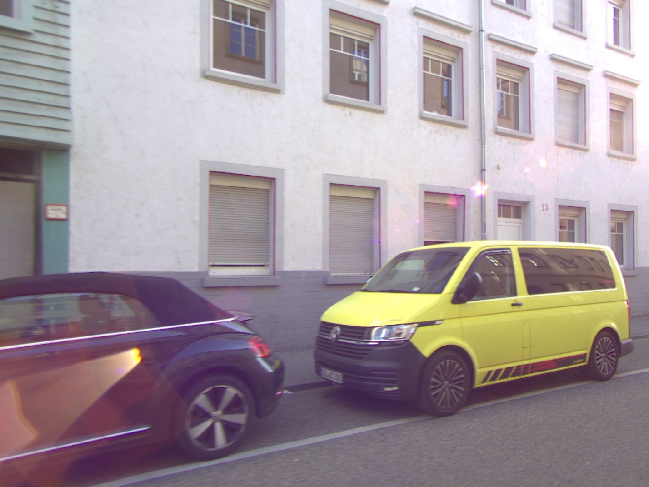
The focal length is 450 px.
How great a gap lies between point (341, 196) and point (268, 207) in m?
1.48

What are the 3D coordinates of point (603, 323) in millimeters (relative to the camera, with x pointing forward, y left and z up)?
(6358, -4055, -1125)

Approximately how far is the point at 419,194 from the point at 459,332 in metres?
4.76

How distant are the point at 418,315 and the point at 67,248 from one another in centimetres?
478

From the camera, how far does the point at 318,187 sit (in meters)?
8.05

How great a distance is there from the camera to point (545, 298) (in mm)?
5595

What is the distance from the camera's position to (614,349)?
6191 millimetres

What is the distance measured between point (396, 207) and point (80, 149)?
5.46m

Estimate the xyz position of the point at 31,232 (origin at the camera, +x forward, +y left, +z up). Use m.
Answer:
(6.31, 4.04, 0.15)

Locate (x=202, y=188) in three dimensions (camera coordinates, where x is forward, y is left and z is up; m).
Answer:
(7.09, 1.89, 0.82)

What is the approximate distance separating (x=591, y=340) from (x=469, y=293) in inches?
101

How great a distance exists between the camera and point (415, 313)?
4610 mm

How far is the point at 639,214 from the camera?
1287 cm

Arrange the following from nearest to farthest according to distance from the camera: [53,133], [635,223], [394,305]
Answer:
1. [394,305]
2. [53,133]
3. [635,223]

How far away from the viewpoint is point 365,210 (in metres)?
8.74

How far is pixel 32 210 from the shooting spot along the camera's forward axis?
6319mm

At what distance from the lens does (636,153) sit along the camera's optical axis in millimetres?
12877

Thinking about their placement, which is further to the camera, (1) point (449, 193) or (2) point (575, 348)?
(1) point (449, 193)

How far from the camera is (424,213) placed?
9478mm

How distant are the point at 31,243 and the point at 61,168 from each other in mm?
1070

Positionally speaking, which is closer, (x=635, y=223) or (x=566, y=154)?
(x=566, y=154)

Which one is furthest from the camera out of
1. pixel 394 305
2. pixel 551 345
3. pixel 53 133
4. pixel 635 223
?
pixel 635 223

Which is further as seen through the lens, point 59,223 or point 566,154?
point 566,154
